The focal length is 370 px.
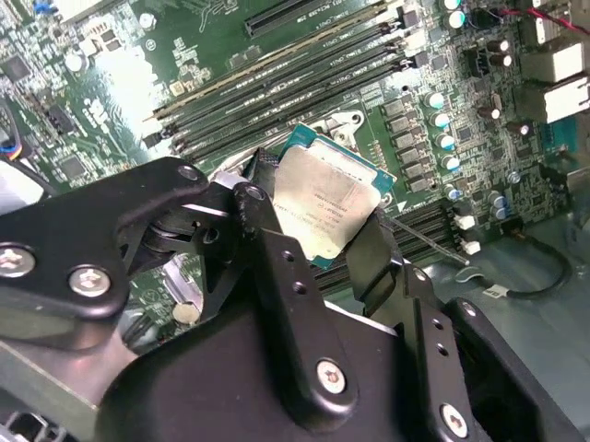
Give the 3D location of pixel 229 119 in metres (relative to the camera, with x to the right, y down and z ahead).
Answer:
(-0.038, -0.058, 0.212)

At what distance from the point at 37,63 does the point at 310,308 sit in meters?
0.215

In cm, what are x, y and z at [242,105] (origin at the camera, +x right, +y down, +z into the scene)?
(-2.9, -6.5, 20.9)

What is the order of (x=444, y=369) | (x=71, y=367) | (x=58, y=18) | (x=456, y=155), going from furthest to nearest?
(x=456, y=155), (x=58, y=18), (x=444, y=369), (x=71, y=367)

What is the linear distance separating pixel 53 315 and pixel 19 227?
19 mm

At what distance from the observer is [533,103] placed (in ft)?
0.659

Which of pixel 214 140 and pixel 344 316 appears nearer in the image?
pixel 344 316

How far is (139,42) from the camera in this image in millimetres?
196

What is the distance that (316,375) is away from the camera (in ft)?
0.204

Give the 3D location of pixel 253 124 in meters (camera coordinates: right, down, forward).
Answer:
(-0.023, -0.055, 0.214)

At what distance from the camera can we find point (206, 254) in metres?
0.108

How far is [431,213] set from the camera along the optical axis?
243 mm

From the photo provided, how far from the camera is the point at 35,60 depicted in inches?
7.76

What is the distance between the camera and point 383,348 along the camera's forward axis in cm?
8.8

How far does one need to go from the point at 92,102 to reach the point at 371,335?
202 millimetres

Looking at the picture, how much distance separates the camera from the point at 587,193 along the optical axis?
0.715 feet

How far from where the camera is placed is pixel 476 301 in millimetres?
225

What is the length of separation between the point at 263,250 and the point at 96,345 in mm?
39

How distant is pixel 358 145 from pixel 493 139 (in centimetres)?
8.5

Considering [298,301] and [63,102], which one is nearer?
[298,301]

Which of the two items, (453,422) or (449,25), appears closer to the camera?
(453,422)

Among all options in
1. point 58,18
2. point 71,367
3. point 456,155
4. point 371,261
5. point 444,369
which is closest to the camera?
point 71,367

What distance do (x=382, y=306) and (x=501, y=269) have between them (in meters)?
0.156
